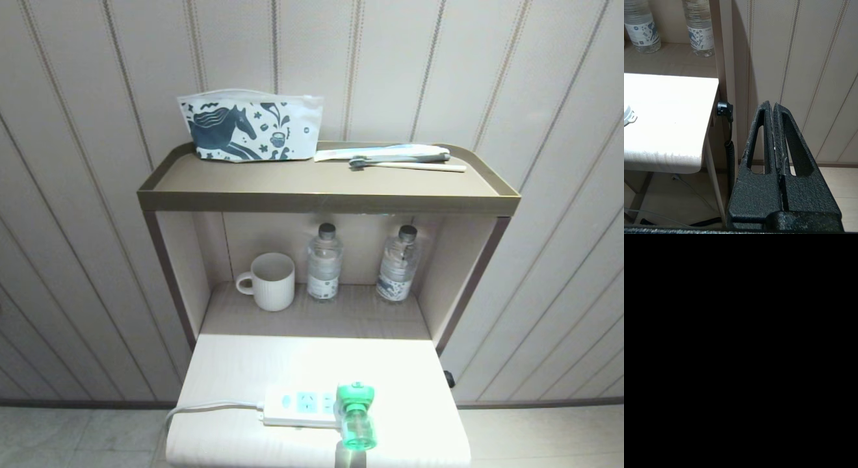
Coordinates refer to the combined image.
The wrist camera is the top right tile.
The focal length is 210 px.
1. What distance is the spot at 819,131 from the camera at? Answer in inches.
roughly 39.5 inches
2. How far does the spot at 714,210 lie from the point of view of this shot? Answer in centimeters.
roughly 111.7 centimeters
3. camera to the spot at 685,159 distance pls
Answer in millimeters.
roughly 398 millimeters
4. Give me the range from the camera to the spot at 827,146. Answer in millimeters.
roughly 1097 millimeters
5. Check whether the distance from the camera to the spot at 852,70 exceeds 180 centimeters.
no
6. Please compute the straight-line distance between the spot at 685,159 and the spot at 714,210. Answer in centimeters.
roughly 83.3 centimeters
